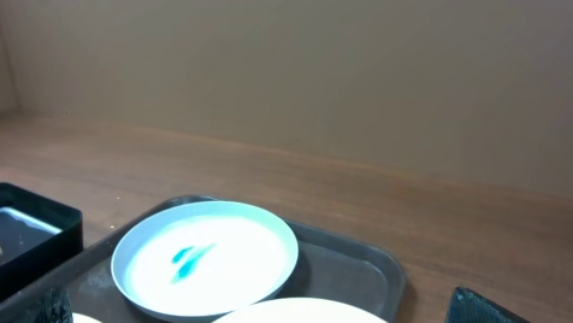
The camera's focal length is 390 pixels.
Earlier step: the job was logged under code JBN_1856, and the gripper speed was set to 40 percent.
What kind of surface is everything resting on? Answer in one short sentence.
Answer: Everything is resting on a brown wooden surface.
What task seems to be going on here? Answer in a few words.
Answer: Handling plates on a tray
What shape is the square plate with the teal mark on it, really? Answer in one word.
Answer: Round
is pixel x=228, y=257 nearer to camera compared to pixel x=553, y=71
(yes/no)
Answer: Yes
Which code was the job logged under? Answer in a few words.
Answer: Code JBN_1856
